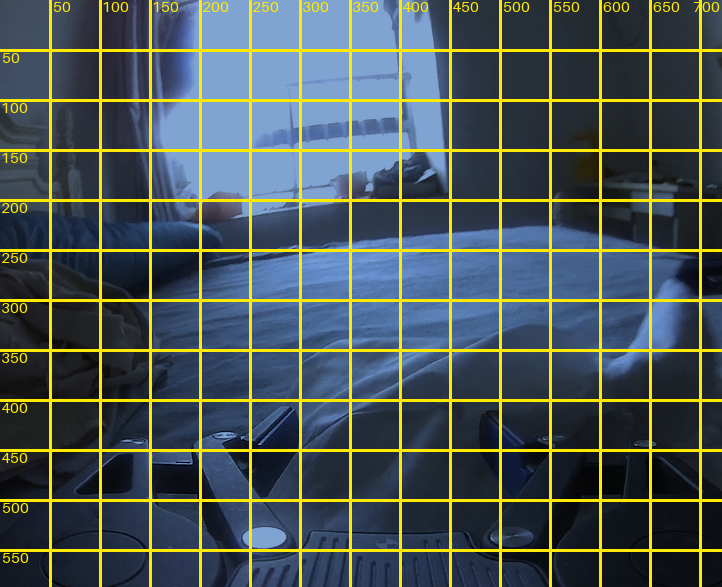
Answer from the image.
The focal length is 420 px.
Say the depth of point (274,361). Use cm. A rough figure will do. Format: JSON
{"value_cm": 44}
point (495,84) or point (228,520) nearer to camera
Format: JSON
{"value": "point (228,520)"}
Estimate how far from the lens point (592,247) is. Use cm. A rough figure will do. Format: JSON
{"value_cm": 88}
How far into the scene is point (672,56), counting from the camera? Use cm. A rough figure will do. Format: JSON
{"value_cm": 145}
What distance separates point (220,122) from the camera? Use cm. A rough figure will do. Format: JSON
{"value_cm": 250}
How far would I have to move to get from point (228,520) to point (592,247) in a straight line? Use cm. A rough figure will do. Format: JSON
{"value_cm": 101}
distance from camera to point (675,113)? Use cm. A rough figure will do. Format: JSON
{"value_cm": 155}
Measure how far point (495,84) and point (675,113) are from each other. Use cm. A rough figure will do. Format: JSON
{"value_cm": 98}
